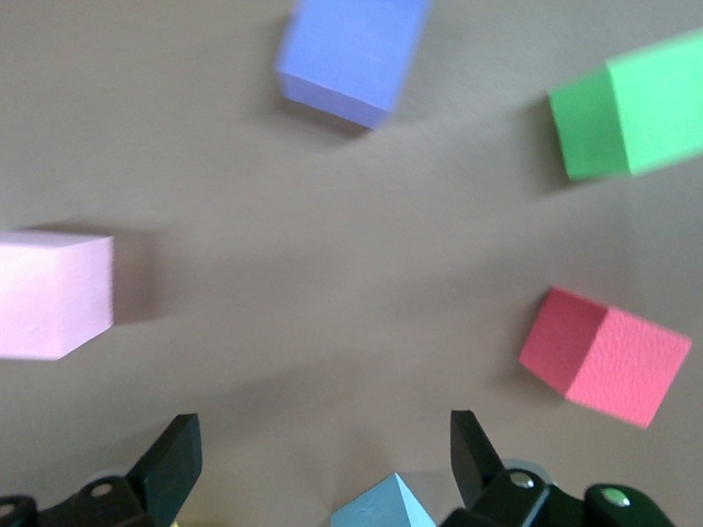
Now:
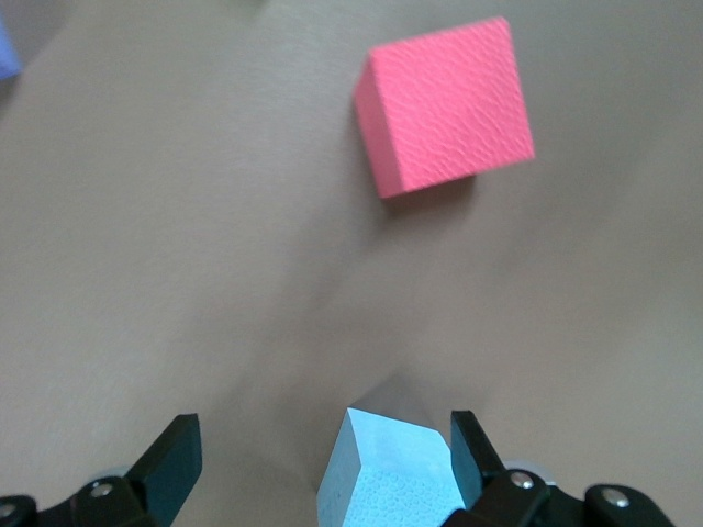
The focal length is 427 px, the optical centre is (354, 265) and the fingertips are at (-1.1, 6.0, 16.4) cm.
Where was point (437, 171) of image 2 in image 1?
[590, 399]
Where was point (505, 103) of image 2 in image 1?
[655, 387]
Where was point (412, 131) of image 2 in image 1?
[595, 367]
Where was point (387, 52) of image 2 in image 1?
[618, 316]
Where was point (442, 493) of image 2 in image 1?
out of view
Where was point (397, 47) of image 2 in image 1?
[625, 317]
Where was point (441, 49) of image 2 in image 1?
[645, 335]
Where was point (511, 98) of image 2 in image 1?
[660, 386]
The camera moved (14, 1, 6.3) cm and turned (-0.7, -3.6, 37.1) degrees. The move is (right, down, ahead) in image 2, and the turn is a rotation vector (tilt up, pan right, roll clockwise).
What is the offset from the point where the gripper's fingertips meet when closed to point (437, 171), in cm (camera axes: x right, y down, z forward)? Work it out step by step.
Match in image 1: (590, 399)
Lens distortion: small
Without the rotation = (590, 399) rotated by (0.7, 3.6, -37.1) degrees = (658, 214)
Disparity in x = 658 - 437 = 221 px
Pixels from centre = 658 - 354 = 304 px
Depth = (focal length · move right - pixels from centre · move ahead) / disparity = (427 · 14 - 304 · 6.3) / 221 = (5978 - 1915.2) / 221 = 4062.8 / 221 = 18.4 cm
Right of the camera = (x - centre x) · depth / focal length = (437 - 354) · 18.4 / 427 = 3.6 cm
Down from the camera = (y - centre y) · depth / focal length = (171 - 265) · 18.4 / 427 = -4.1 cm
Offset = (right, down, depth) - fingertips = (3.6, -4.1, 18.4) - (-1.1, 6.0, 16.4) = (4.7, -10.1, 2.0) cm
Would closing now pinch that exact spot? no
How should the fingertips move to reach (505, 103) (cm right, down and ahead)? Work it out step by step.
Match in image 1: (655, 387)
Lens distortion: small
Without the rotation = (655, 387) rotated by (0.7, 3.6, -37.1) degrees = (708, 163)
Disparity in x = 708 - 505 = 203 px
Pixels from centre = 708 - 354 = 354 px
Depth = (focal length · move right - pixels from centre · move ahead) / disparity = (427 · 14 - 354 · 6.3) / 203 = (5978 - 2230.2) / 203 = 3747.8 / 203 = 18.5 cm
Right of the camera = (x - centre x) · depth / focal length = (505 - 354) · 18.5 / 427 = 6.5 cm
Down from the camera = (y - centre y) · depth / focal length = (103 - 265) · 18.5 / 427 = -7.0 cm
Offset = (right, down, depth) - fingertips = (6.5, -7.0, 18.5) - (-1.1, 6.0, 16.4) = (7.6, -13.0, 2.1) cm
Would closing now pinch that exact spot? no
